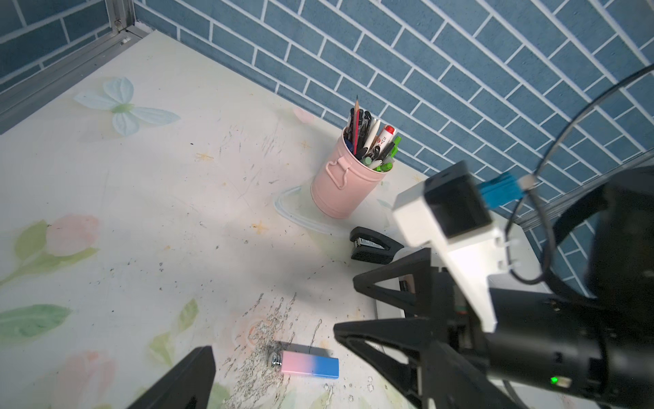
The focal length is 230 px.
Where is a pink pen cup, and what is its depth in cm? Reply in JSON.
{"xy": [343, 182], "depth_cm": 34.3}
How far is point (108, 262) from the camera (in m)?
0.233
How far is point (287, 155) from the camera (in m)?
0.431
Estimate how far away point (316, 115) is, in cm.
58.1
